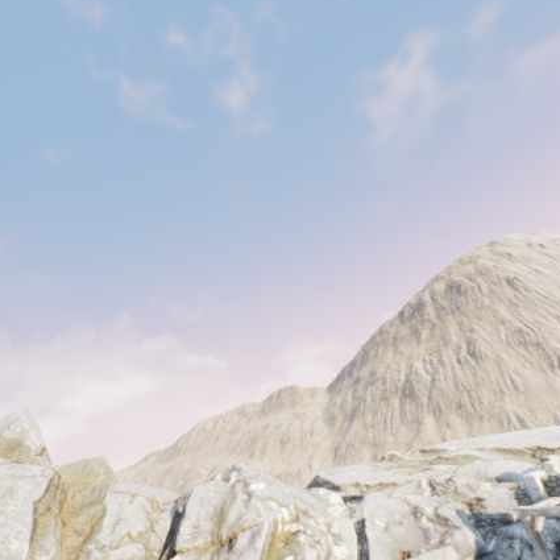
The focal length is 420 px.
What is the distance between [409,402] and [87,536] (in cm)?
6869

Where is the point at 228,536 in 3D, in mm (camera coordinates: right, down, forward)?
(-1838, 9347, 14237)

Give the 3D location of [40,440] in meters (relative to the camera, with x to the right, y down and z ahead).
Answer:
(-10.21, 7.00, 17.61)

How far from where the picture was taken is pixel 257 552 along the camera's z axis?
42.3 ft

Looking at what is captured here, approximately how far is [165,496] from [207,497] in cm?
344

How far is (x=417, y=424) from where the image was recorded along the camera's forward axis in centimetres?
6848

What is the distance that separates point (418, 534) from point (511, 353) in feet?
204

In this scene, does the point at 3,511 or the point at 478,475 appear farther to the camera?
the point at 478,475

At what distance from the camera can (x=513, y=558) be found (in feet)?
44.3

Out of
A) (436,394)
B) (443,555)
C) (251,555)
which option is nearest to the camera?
(251,555)

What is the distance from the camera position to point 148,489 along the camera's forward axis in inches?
721

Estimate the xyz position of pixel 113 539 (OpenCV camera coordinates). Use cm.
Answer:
(-623, 985, 1497)

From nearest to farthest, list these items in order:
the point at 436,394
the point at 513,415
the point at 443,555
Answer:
the point at 443,555 < the point at 513,415 < the point at 436,394

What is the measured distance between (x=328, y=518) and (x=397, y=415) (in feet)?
210

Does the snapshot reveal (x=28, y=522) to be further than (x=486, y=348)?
No

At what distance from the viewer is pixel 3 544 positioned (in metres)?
12.4

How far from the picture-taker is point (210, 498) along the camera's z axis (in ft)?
53.3

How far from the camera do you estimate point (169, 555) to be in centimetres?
1457

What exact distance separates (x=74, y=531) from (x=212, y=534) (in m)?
5.37

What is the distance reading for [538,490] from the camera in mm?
17149

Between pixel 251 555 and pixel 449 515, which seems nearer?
pixel 251 555

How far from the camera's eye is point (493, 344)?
238ft

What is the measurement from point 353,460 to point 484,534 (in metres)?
59.7
